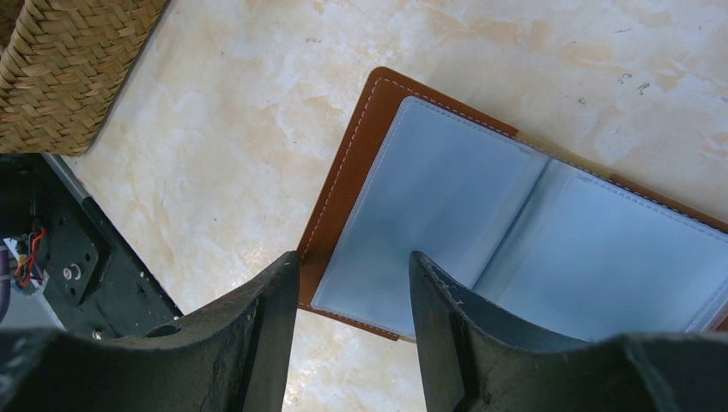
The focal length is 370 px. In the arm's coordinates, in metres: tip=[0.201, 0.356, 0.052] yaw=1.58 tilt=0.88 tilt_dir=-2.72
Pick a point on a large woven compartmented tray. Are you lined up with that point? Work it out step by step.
Large woven compartmented tray: pixel (71, 40)
Where the gripper would land if lowered straight down: (354, 259)
Gap right in the picture ≈ -0.166 m
Gap up in the picture ≈ 0.107 m
Picture right, in the arm's axes = (cos(yaw), sin(yaw)) = (cos(1.58), sin(1.58)) = (-0.009, 1.000)
Picture up, in the arm's axes = (-sin(yaw), cos(yaw)) = (-1.000, -0.009)
Move = gap right · picture right + gap up · picture up = -0.166 · (-0.009, 1.000) + 0.107 · (-1.000, -0.009) = (-0.106, -0.167) m
New position = tip + move = (0.201, 0.356) + (-0.106, -0.167) = (0.095, 0.189) m
Length of the move = √((-0.106)² + (-0.167)²) = 0.198 m
Lined up (within 0.02 m)? 0.198 ≥ 0.02, so no
